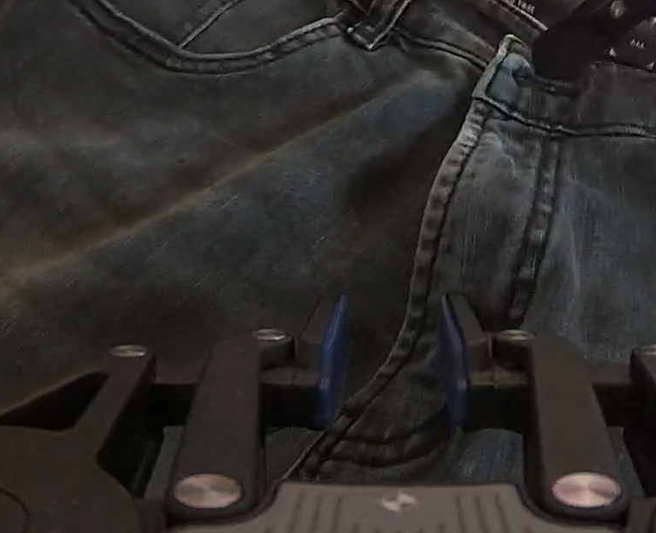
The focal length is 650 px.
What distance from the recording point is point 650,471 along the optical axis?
0.08 meters

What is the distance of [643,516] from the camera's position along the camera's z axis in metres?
0.06

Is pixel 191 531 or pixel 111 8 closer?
pixel 191 531

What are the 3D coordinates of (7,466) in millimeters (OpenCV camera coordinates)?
(-39, 25, 68)

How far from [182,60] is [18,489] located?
0.19 metres

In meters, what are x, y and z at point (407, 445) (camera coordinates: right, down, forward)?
(0.020, 0.049, 0.169)

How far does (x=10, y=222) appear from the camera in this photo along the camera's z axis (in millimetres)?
204

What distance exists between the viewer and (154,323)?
0.598 feet

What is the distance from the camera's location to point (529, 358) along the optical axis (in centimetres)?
9.8

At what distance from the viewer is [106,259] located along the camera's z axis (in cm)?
18.8

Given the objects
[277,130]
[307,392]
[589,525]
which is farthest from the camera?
[277,130]

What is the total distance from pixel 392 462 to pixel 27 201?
0.15m

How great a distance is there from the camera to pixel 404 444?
16.9 centimetres

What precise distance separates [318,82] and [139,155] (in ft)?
0.22

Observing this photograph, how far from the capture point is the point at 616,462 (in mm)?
67

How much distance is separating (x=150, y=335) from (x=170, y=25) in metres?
0.12

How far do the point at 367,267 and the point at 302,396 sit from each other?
0.10 metres

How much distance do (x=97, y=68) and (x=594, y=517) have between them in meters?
0.23

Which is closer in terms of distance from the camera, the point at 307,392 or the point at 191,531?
the point at 191,531

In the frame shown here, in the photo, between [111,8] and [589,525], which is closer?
[589,525]

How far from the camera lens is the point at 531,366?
9.5 cm

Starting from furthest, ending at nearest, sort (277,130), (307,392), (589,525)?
(277,130) → (307,392) → (589,525)

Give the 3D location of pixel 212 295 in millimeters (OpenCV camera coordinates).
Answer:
(-34, 9, 186)
